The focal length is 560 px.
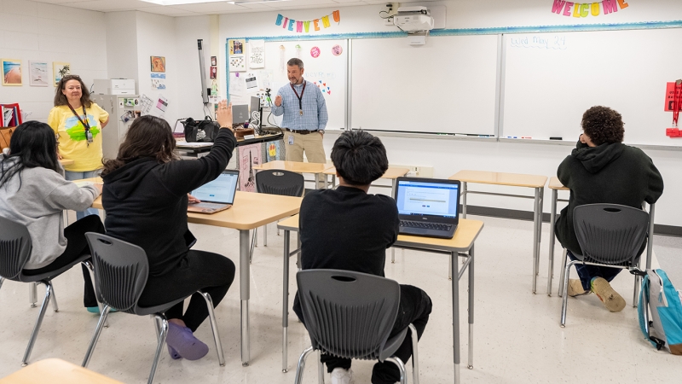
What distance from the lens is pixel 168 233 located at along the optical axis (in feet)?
8.16

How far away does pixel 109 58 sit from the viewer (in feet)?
24.2

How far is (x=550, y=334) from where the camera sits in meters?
3.19

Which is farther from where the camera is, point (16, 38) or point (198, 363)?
point (16, 38)

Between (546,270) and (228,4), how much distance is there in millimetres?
4675

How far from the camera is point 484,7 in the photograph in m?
5.86

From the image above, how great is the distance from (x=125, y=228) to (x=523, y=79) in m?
4.58

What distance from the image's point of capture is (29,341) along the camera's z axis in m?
2.85

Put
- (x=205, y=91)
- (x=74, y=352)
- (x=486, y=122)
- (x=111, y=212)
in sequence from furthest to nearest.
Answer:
1. (x=205, y=91)
2. (x=486, y=122)
3. (x=74, y=352)
4. (x=111, y=212)

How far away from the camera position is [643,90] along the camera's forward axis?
5301 millimetres

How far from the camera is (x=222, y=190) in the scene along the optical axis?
306 cm

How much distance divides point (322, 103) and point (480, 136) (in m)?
1.75

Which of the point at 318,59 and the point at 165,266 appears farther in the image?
the point at 318,59

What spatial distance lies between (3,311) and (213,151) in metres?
1.94

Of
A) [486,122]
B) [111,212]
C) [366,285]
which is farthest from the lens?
[486,122]

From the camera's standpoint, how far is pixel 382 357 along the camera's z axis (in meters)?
1.96

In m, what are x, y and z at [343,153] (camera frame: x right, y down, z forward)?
(0.01, -0.15, 2.11)

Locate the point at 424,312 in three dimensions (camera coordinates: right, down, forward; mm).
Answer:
(342, 492, 2275)

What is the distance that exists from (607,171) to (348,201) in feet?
6.37

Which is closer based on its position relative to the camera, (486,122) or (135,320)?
(135,320)

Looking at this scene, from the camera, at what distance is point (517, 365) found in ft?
9.24

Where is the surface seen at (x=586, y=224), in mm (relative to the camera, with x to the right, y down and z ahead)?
(1378, 180, 3139)

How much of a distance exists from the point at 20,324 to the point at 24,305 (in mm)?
318
